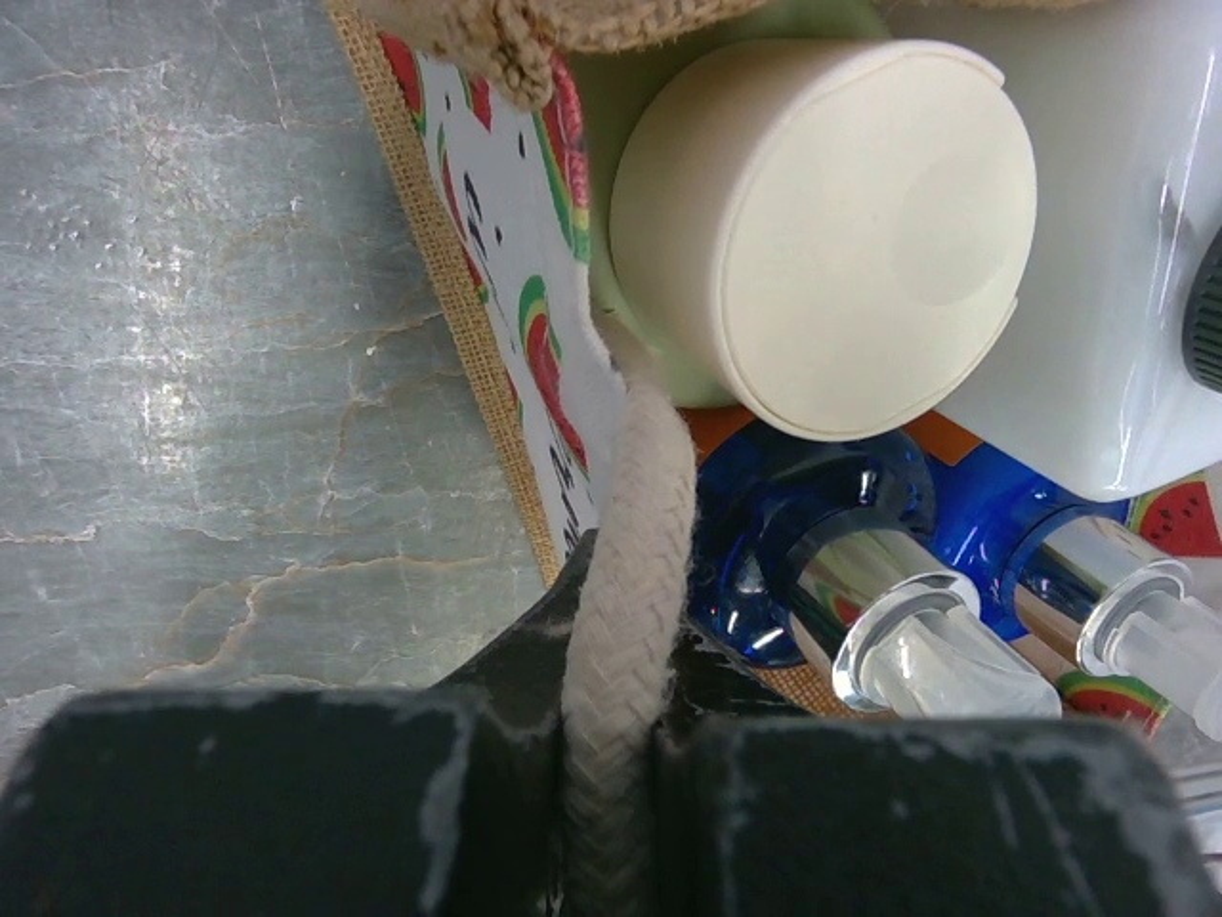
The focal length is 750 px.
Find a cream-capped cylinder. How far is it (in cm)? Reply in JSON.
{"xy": [825, 199], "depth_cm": 8.0}
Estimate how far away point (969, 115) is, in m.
0.081
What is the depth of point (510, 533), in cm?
27.6
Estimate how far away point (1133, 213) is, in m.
0.096
